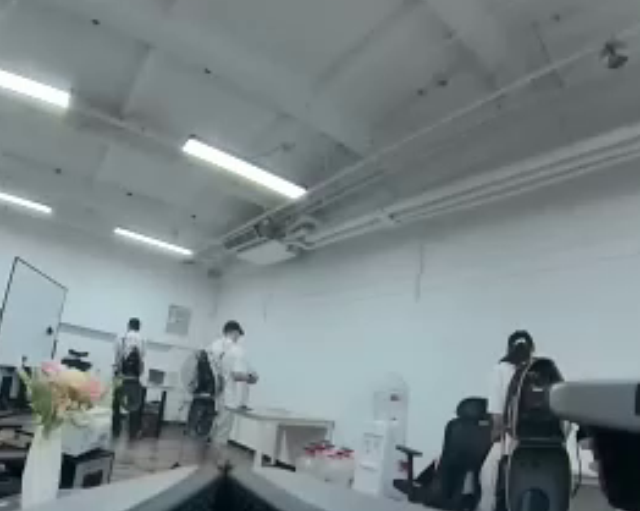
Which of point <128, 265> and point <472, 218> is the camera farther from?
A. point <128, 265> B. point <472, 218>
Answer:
A. point <128, 265>
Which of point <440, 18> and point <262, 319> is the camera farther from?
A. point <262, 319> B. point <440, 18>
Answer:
A. point <262, 319>
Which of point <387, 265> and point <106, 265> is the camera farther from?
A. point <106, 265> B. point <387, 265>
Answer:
A. point <106, 265>
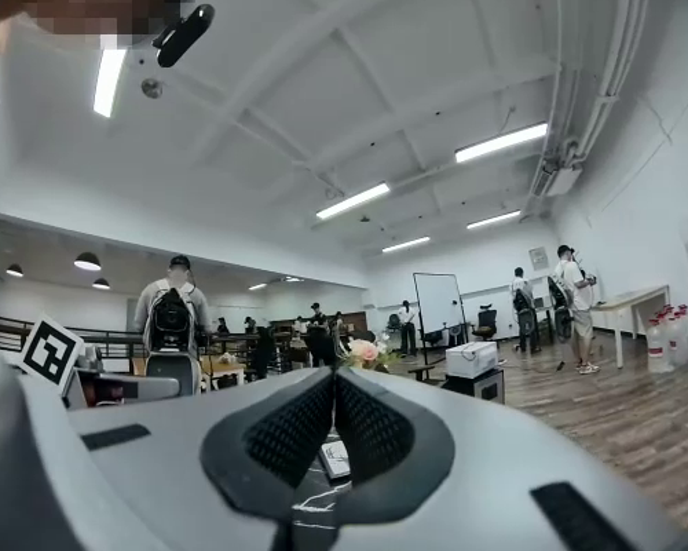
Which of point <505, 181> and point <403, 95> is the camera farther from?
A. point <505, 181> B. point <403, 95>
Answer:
A. point <505, 181>
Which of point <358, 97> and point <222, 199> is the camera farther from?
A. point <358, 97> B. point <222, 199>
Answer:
B. point <222, 199>
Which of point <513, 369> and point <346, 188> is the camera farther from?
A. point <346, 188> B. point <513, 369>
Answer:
A. point <346, 188>
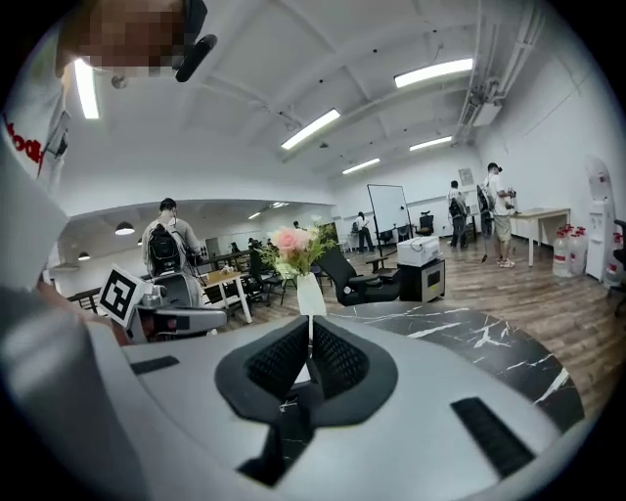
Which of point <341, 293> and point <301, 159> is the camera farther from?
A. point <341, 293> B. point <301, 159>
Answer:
B. point <301, 159>
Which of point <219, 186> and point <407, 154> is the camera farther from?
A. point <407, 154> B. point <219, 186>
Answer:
A. point <407, 154>
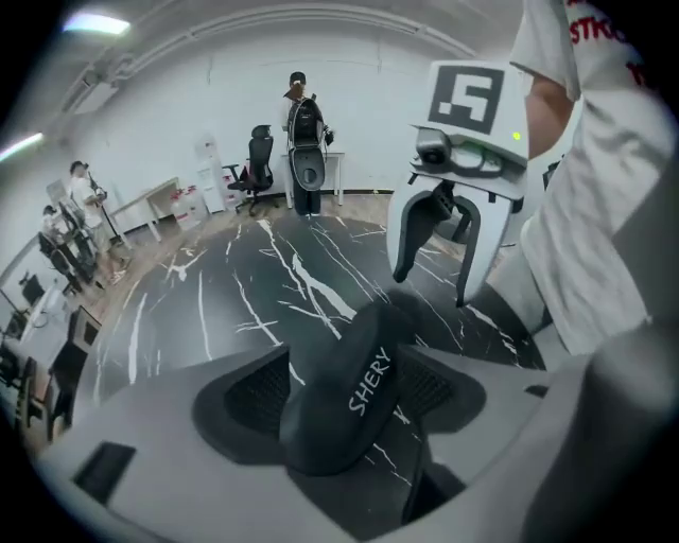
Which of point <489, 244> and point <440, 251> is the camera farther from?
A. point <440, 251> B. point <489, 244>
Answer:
A. point <440, 251>
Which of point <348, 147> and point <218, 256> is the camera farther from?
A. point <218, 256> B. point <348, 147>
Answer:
B. point <348, 147>
